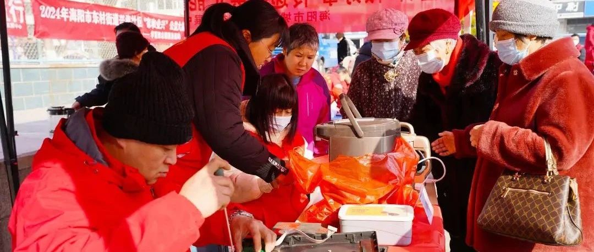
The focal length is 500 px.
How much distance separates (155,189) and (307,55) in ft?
6.67

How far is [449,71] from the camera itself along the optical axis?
2793mm

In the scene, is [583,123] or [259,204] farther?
[259,204]

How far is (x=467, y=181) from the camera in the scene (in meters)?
2.88

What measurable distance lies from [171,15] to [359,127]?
7.29 meters

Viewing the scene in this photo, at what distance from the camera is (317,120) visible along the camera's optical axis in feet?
11.0

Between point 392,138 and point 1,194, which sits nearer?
point 392,138

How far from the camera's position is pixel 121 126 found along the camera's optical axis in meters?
1.12

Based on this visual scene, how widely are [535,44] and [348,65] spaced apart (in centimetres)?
700

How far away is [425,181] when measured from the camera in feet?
7.22

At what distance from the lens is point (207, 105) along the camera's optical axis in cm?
191

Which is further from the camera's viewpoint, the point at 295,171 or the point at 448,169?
the point at 448,169

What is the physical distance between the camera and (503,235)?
6.71 ft

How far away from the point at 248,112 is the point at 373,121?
664 mm

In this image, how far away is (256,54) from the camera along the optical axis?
2189 mm

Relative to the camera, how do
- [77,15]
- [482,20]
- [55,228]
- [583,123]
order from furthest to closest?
[77,15]
[482,20]
[583,123]
[55,228]

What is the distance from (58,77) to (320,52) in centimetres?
620

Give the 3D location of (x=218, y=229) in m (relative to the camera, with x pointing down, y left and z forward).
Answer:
(0.33, 0.26, 1.62)

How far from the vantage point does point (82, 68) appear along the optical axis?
966 centimetres

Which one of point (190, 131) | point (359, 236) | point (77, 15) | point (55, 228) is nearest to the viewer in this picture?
point (55, 228)

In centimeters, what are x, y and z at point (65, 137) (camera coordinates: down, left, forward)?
(3, 52, 113)

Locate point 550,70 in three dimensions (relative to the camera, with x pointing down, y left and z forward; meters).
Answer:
(-0.22, -0.99, 1.96)

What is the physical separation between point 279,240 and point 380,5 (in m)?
2.99
